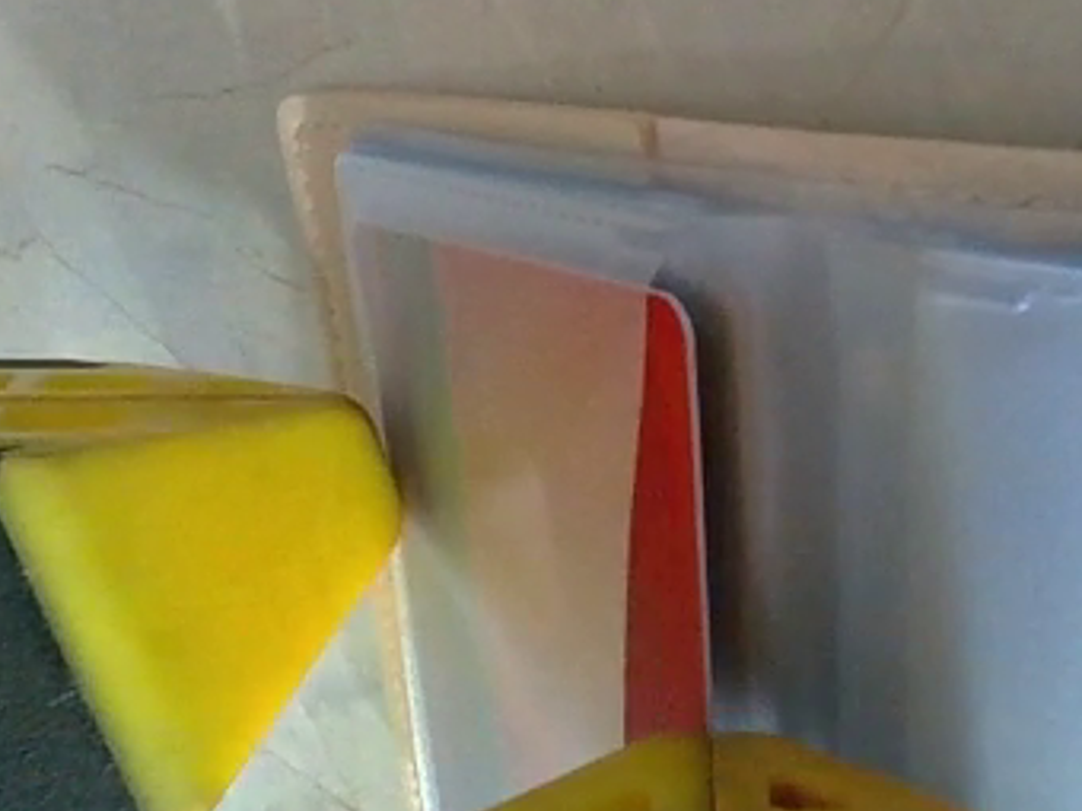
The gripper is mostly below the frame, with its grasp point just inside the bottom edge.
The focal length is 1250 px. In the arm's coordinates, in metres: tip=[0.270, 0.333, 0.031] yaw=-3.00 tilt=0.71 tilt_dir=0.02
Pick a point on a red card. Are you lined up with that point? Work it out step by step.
Red card: at (669, 526)
Spot straight below the gripper: (834, 701)
Offset right in the picture ≈ -0.011 m
Offset up in the picture ≈ 0.017 m
Picture right, in the arm's axes = (cos(yaw), sin(yaw)) = (cos(-3.00), sin(-3.00)) = (-0.990, -0.141)
Picture up, in the arm's axes = (-sin(yaw), cos(yaw)) = (0.141, -0.990)
Move = offset right × picture right + offset up × picture up = -0.011 × (-0.990, -0.141) + 0.017 × (0.141, -0.990) = (0.013, -0.015) m
New position = tip + move = (0.270, 0.333) + (0.013, -0.015) = (0.283, 0.318) m
Length of the move = √(0.013² + (-0.015)²) = 0.01985 m
Lined up (within 0.02 m)? 0.01985 < 0.02, so yes
